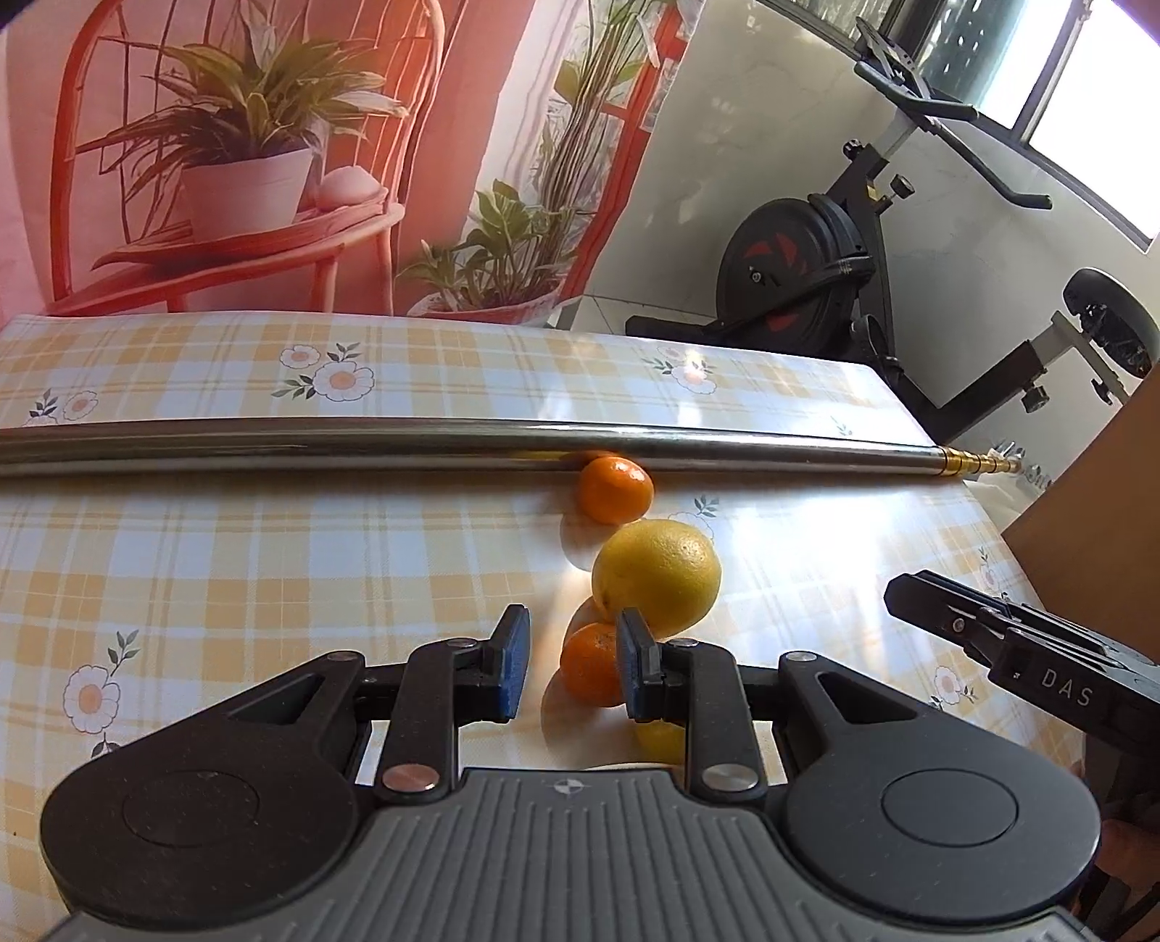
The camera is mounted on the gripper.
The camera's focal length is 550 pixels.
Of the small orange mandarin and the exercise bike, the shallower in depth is the small orange mandarin.
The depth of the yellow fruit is 199 mm.
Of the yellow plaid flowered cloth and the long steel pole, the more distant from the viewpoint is the long steel pole.
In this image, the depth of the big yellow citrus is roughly 225 mm.
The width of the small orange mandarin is 42 mm.
